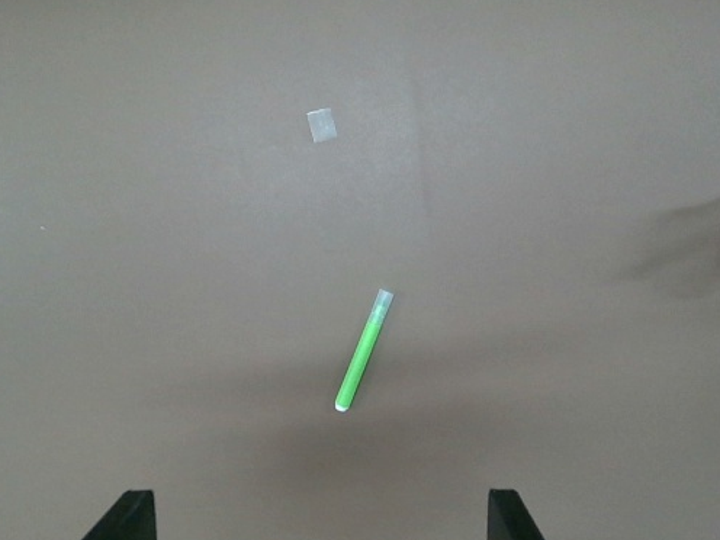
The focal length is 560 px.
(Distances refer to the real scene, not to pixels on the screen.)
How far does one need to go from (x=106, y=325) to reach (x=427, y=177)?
36.2 centimetres

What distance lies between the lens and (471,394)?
1.903 ft

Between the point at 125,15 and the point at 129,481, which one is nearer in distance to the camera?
the point at 125,15

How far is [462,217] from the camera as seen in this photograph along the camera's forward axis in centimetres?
56.5

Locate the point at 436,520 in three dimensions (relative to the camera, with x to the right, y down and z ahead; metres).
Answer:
(0.082, 0.268, 0.592)

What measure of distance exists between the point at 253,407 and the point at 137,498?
45.4 centimetres

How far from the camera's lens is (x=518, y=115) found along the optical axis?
556mm

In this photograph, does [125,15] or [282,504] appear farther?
[282,504]

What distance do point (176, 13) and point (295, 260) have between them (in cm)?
26.6

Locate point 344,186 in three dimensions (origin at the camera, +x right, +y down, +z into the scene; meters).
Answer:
(-0.015, -0.083, 0.564)

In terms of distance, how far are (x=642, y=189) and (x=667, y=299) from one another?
0.115 meters

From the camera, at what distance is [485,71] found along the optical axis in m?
0.553

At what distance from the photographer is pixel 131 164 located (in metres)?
0.564

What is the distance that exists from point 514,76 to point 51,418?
592 mm

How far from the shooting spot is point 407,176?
56.2cm

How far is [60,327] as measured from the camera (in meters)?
0.579

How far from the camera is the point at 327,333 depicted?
57.6 cm

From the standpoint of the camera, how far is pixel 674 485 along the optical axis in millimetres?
585

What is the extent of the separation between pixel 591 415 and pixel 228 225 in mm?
423

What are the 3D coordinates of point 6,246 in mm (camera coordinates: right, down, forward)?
(-362, -24, 573)
